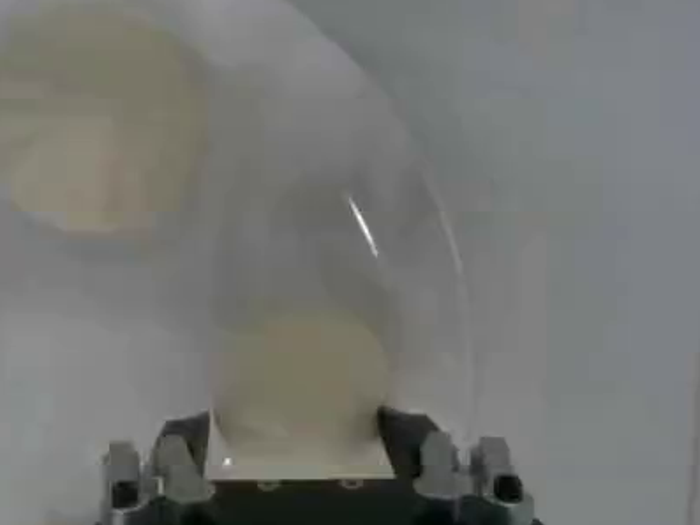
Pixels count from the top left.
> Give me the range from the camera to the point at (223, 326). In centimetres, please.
It's about 22.7 centimetres away.
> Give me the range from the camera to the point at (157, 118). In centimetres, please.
It's about 21.3 centimetres away.
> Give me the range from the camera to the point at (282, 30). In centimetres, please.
It's about 21.8 centimetres away.
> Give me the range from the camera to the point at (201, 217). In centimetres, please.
It's about 22.3 centimetres away.
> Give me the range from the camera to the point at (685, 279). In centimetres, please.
It's about 33.2 centimetres away.
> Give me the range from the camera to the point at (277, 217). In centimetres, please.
It's about 23.4 centimetres away.
